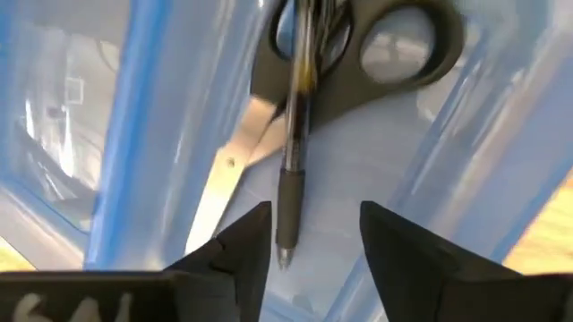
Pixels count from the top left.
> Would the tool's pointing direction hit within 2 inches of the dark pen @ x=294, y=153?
Yes
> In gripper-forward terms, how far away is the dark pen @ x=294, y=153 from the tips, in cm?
Roughly 2.0 centimetres
